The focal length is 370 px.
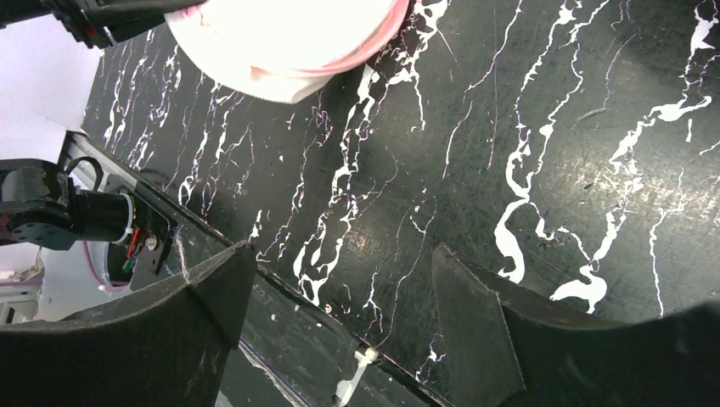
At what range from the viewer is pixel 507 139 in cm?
22.6

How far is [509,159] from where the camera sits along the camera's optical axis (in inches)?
8.83

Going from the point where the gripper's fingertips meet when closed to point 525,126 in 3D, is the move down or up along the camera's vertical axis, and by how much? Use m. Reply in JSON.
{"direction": "up", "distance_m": 0.066}

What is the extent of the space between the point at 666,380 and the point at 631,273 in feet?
0.577

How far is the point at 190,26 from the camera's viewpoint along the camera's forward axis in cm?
27.1

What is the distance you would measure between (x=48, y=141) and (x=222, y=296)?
72.5cm

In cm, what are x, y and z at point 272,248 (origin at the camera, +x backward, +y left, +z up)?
(-33.1, 8.0, -3.7)

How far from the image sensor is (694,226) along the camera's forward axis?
173mm

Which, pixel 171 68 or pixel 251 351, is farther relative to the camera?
pixel 171 68

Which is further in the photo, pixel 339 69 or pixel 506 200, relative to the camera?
pixel 339 69

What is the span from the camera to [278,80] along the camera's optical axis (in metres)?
0.262

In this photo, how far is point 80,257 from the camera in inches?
22.53

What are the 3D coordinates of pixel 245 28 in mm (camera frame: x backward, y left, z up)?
(-263, 83, 129)

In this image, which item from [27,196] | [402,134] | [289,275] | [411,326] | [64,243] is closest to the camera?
[411,326]

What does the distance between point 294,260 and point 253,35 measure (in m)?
0.178

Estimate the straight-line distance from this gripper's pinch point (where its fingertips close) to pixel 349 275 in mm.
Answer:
136

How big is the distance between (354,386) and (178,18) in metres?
0.301

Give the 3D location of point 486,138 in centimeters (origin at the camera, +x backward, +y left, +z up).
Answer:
(-23.4, -8.0, 4.4)

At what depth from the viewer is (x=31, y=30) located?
55.7 cm

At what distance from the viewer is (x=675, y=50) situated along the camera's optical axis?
0.185 metres

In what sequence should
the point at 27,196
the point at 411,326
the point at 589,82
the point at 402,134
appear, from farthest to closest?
the point at 27,196, the point at 402,134, the point at 411,326, the point at 589,82

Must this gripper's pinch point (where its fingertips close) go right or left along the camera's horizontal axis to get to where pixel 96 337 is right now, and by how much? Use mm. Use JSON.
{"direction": "left", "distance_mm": 35}

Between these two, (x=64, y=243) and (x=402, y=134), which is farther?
(x=64, y=243)

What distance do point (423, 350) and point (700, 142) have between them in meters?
0.187

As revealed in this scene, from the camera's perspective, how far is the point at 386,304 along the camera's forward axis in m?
0.260

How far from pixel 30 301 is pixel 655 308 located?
895 mm

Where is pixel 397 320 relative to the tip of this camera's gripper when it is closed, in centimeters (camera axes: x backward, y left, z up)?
(-10.4, -3.3, -6.1)
